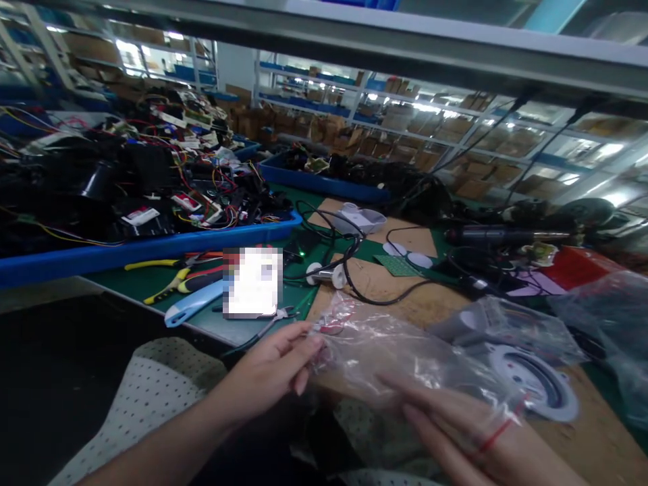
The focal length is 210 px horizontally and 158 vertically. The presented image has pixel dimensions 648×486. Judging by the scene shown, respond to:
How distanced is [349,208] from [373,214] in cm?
10.3

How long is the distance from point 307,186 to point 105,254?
2.094 feet

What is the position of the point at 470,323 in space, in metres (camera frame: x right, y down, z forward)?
(0.195, 0.142, 0.292)

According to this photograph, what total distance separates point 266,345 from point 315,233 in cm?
36.1

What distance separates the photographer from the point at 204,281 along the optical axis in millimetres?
337

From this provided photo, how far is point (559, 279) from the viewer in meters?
0.65

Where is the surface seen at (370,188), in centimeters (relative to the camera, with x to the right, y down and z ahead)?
(17.1, -26.8, 80.1)

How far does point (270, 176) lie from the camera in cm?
76.8

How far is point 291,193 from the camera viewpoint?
0.77 meters

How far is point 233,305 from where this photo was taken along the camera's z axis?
1.016ft

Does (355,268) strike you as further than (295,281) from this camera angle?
Yes

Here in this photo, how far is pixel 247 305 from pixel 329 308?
0.447 feet

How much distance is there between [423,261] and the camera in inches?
22.65

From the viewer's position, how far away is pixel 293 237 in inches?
20.26

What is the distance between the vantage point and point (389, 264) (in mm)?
501

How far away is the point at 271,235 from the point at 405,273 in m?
0.32

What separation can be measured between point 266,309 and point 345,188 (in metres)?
0.65

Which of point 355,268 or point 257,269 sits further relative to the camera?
point 355,268

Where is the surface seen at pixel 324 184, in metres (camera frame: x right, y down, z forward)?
(0.001, -0.290, 0.794)

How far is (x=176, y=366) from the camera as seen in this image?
42.8 centimetres
